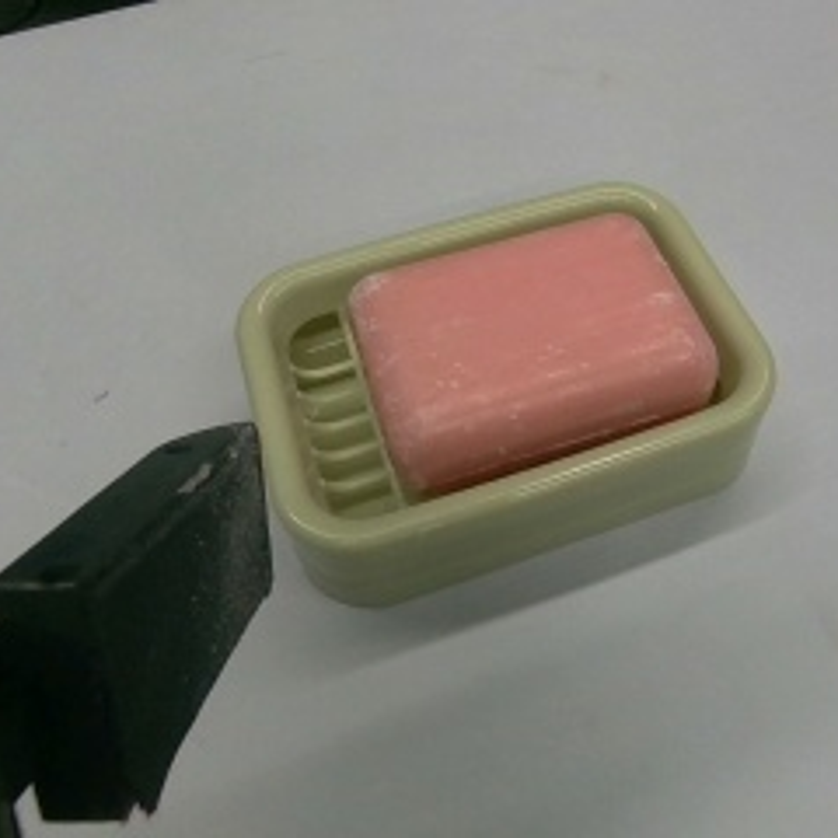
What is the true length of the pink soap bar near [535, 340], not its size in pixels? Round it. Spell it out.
eight centimetres
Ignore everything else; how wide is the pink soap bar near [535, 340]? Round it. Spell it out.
five centimetres
